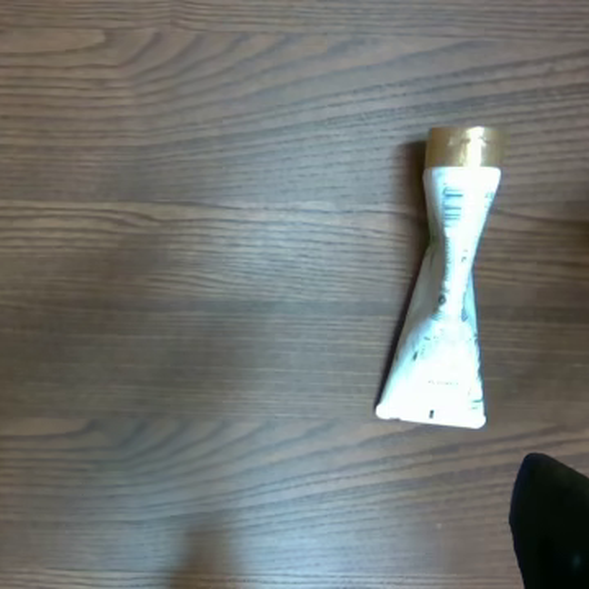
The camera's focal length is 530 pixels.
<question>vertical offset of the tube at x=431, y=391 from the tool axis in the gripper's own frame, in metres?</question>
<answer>0.155 m down</answer>
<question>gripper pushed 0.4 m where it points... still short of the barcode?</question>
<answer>no</answer>
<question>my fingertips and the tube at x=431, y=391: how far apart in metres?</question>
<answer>0.320 m</answer>
